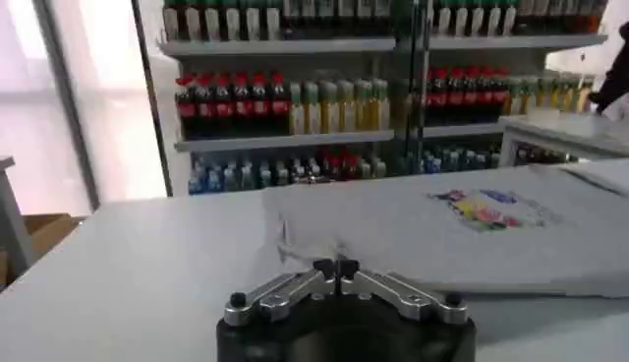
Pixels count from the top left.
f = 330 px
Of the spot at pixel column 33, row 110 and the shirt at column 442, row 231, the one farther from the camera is the spot at pixel column 33, row 110.
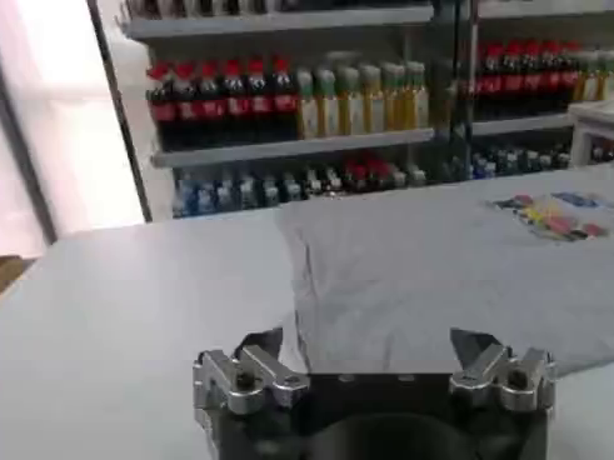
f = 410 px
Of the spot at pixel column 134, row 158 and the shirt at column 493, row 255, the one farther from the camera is the spot at pixel column 134, row 158.
